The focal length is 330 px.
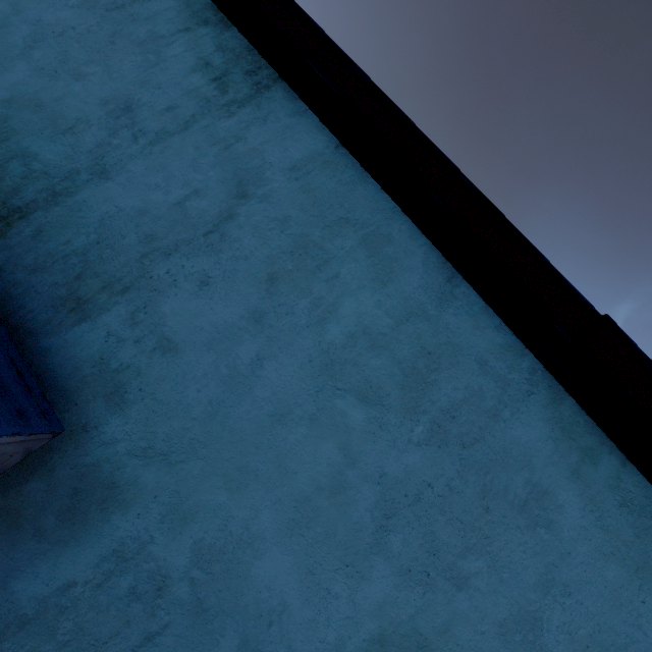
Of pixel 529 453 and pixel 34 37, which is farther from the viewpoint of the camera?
pixel 34 37

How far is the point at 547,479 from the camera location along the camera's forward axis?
1138 millimetres

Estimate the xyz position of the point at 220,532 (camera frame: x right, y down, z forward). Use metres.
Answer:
(-0.34, 0.66, 1.05)

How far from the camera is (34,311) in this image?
46.9 inches

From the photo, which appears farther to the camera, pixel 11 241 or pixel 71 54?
pixel 71 54

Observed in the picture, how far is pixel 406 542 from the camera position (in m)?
1.07

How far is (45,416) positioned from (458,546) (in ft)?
4.56

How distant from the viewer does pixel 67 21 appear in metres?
1.53

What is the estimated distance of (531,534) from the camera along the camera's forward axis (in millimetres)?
1093

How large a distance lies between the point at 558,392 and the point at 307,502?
998 mm

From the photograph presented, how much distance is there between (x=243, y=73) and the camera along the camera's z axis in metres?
1.51

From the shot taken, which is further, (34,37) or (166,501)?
(34,37)

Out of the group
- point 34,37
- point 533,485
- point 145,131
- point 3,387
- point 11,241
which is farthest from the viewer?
point 34,37

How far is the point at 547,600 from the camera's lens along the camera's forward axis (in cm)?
105

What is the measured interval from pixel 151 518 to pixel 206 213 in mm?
1111

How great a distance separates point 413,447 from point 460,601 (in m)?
0.48

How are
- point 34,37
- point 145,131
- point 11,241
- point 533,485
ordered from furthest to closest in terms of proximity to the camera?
point 34,37 → point 145,131 → point 11,241 → point 533,485

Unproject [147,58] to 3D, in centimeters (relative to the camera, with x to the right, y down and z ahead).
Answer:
(-82, -123, 150)

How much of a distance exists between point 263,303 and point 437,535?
1002 mm

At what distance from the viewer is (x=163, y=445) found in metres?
1.10

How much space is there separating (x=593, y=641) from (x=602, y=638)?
0.03 metres

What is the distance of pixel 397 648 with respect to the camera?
3.27 feet

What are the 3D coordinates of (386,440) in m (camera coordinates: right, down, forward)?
(0.21, 0.40, 1.14)
